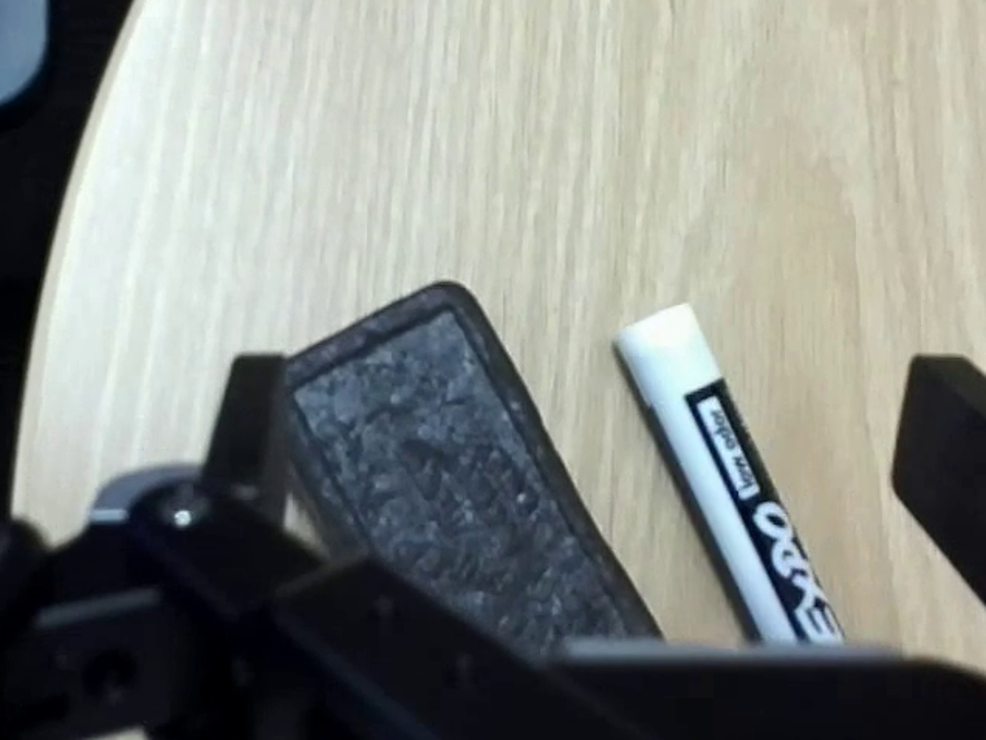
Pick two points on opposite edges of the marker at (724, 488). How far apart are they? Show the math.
True span ≈ 1.8 cm
Opposite edges: (688, 505), (764, 470)
Apparent span = √((764 − 688)² + (505 − 470)²) = 84 px
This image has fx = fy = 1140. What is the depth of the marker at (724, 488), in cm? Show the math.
Distance = focal length × true span ÷ apparent span = 1140 × 1.8 ÷ 84 = 24.4 cm
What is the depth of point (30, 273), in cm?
99.5
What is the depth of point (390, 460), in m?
0.230
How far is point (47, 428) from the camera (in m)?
0.248
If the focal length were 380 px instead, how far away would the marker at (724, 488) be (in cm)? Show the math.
Distance = focal length × true span ÷ apparent span = 380 × 1.8 ÷ 84 = 8.1 cm
